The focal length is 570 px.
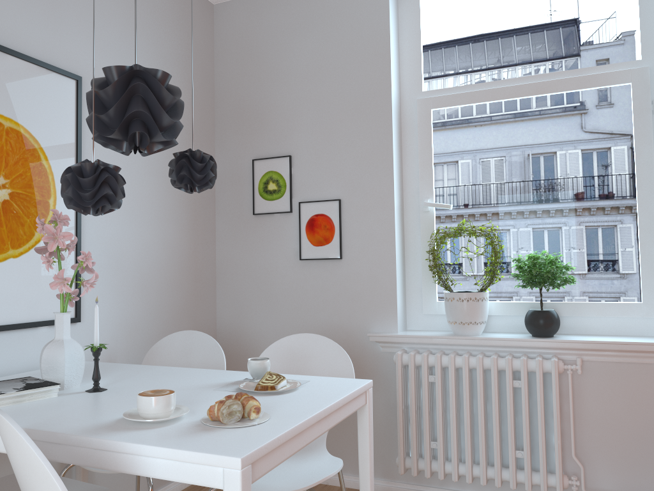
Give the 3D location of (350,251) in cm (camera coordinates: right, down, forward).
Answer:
(22, 7, 302)

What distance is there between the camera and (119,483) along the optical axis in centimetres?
258

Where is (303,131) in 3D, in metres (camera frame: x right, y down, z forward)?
(-0.04, -0.60, 3.17)

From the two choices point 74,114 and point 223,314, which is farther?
point 223,314

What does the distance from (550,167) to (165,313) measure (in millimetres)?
2072

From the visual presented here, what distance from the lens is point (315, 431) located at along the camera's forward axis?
144cm

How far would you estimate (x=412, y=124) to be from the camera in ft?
10.2

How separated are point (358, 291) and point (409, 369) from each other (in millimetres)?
496

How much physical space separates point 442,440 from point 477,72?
1.87m

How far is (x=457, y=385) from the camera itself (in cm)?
271

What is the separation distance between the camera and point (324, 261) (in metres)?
3.08

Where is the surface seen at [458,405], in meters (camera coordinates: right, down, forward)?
(0.72, 0.80, 2.74)

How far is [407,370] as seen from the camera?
285 centimetres

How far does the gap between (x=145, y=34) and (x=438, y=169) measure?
1.66m

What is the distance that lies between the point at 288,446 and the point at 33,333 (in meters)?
1.36

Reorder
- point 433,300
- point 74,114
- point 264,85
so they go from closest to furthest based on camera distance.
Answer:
point 74,114
point 433,300
point 264,85

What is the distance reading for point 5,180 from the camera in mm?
2097

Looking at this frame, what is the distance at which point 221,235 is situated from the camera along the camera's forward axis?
3357 mm

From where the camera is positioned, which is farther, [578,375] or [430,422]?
[430,422]

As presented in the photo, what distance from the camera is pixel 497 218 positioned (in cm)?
288

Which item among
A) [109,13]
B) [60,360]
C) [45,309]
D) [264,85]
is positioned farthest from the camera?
[264,85]

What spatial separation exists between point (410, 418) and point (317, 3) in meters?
2.26

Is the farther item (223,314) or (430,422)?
(223,314)
